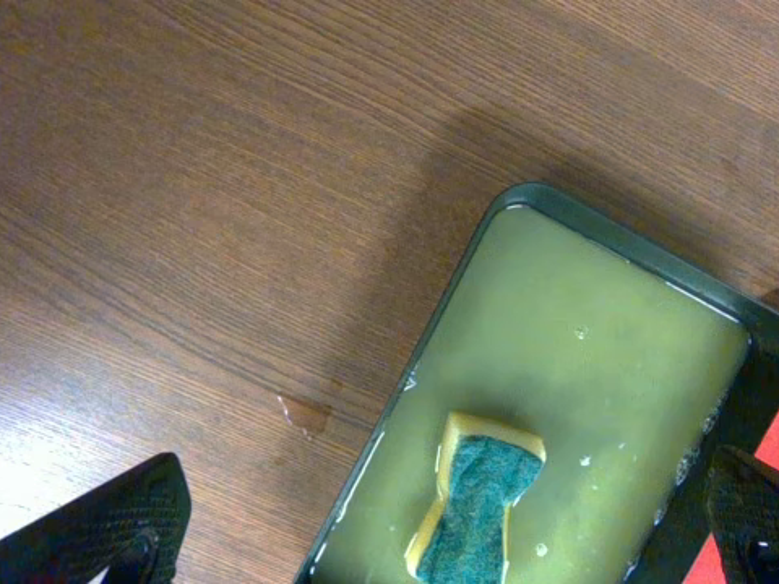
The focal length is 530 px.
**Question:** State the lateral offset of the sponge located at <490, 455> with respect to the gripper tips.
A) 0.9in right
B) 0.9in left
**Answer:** A

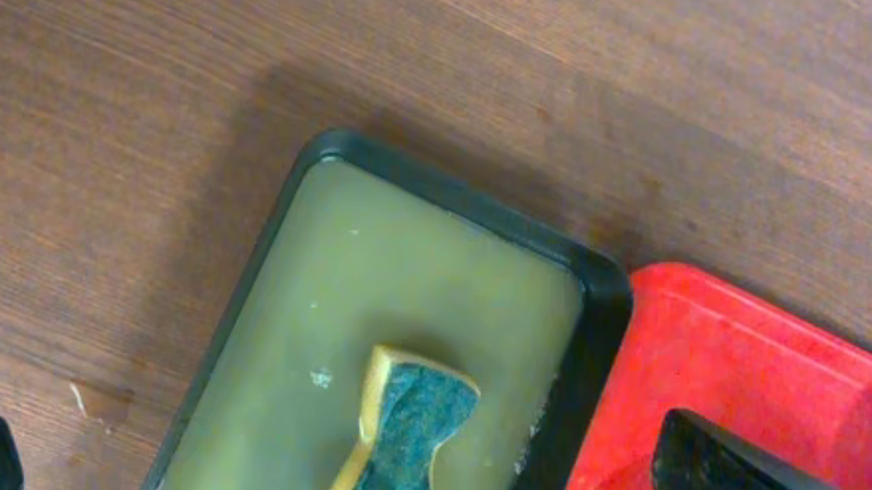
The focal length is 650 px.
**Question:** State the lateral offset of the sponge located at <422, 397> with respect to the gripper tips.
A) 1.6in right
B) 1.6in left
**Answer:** A

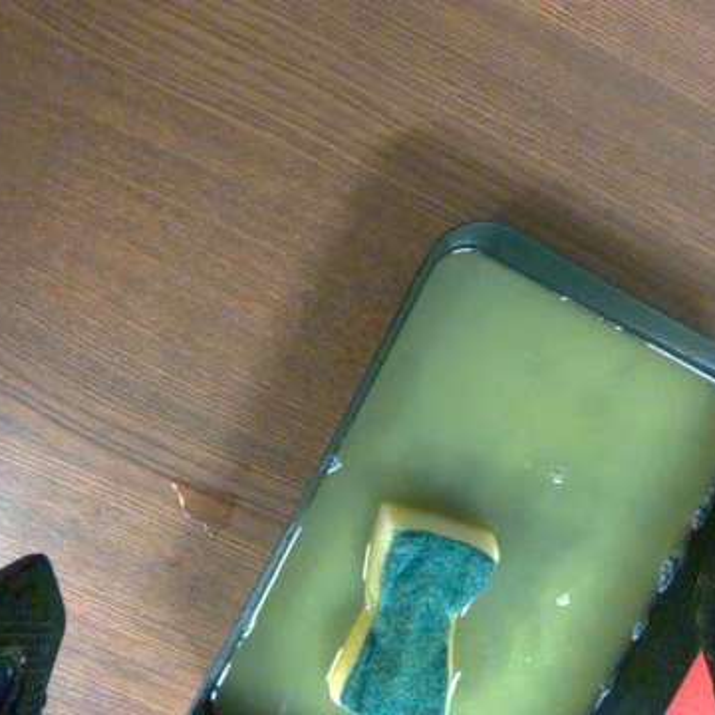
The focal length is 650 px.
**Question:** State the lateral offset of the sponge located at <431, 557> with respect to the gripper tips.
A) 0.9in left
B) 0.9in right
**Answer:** B

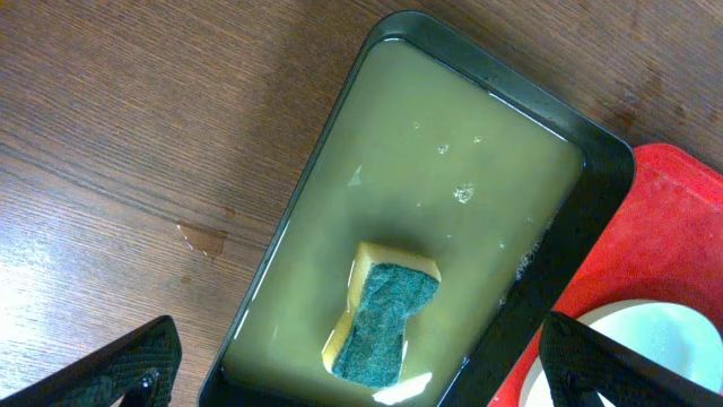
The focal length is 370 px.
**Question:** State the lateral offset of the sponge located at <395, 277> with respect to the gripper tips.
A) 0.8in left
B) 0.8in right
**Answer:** B

